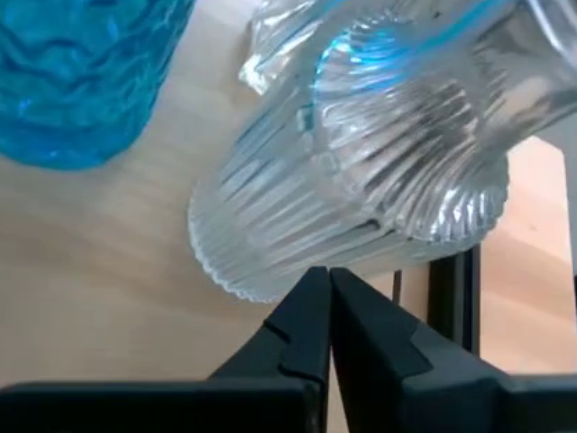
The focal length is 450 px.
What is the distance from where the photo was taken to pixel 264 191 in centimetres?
12.5

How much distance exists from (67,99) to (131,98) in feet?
0.058

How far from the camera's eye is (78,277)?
141 mm

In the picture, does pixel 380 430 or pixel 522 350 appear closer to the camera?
pixel 380 430

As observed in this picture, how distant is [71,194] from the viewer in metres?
0.147

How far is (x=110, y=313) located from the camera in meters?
0.142

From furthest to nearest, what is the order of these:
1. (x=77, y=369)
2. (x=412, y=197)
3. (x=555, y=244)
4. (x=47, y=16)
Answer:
(x=555, y=244) > (x=77, y=369) > (x=412, y=197) > (x=47, y=16)

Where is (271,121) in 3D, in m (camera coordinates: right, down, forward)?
(-0.004, -0.025, 0.118)

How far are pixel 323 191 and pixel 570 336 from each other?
0.923 ft

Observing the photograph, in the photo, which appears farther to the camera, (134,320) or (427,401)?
(134,320)

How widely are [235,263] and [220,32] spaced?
10.3 centimetres

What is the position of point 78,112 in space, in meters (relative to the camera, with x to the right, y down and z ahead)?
(-0.053, -0.027, 0.114)

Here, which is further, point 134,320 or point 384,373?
point 134,320

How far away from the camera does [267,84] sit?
188mm

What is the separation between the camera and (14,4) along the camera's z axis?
81mm

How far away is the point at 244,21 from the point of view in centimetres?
19.7

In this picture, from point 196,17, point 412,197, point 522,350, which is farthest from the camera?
point 522,350

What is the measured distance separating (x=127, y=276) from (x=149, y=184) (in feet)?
0.108

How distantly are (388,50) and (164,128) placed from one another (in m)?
0.094

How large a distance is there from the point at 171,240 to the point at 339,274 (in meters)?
0.079

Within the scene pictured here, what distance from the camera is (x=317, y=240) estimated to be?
0.120 metres

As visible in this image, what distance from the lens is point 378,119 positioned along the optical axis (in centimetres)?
10.2

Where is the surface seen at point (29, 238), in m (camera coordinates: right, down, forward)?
(-0.079, 0.007, 0.138)
